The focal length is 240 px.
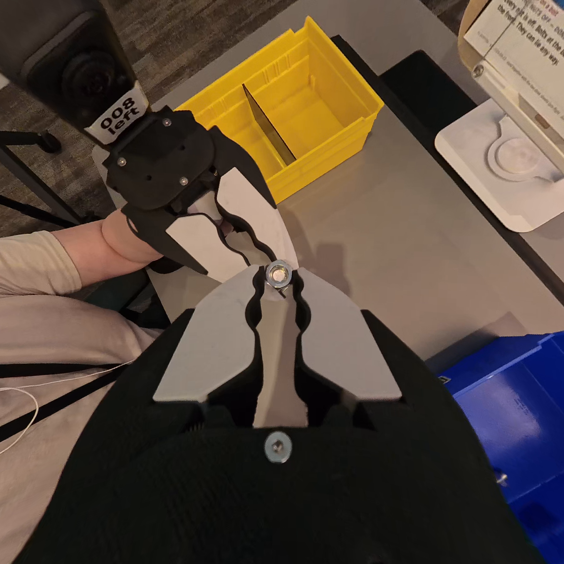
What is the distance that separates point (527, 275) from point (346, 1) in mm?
650

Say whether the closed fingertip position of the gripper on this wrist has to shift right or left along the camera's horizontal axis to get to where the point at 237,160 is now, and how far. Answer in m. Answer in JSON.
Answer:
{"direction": "left", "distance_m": 0.029}

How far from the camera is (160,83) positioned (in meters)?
1.49

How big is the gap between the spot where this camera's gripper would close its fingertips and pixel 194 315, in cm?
6.5

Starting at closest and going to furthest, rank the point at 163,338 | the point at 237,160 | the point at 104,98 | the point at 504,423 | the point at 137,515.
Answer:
1. the point at 137,515
2. the point at 163,338
3. the point at 104,98
4. the point at 237,160
5. the point at 504,423

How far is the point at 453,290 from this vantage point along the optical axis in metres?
0.39

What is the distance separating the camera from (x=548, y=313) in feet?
1.19

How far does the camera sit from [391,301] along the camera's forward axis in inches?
15.87

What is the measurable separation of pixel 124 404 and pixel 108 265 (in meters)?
0.41

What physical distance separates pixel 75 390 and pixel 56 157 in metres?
1.96

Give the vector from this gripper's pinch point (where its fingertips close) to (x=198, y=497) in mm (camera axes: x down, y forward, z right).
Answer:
(46, -102, -13)

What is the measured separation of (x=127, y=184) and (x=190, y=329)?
0.418 ft

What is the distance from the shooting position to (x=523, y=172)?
389 mm

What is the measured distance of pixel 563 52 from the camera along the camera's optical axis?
0.794 feet

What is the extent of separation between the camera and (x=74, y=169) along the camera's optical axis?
59.12 inches

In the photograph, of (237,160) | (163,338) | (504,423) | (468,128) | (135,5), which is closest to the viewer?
(163,338)

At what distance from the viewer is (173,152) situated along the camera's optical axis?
6.22 inches

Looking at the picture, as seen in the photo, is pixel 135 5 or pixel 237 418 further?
pixel 135 5

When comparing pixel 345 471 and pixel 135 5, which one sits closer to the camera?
pixel 345 471

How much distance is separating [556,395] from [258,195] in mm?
493

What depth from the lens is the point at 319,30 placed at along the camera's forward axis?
14.96 inches

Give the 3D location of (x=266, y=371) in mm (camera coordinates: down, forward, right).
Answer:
(158, 419, -27)

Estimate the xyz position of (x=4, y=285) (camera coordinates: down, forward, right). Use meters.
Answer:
(0.004, 0.311, -0.365)

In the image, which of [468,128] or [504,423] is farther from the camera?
[468,128]

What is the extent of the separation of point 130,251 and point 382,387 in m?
0.41

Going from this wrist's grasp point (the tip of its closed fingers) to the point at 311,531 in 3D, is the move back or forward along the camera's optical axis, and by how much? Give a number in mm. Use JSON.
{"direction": "back", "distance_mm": 106}

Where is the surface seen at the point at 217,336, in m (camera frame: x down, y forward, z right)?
(0.019, 0.083, -0.023)
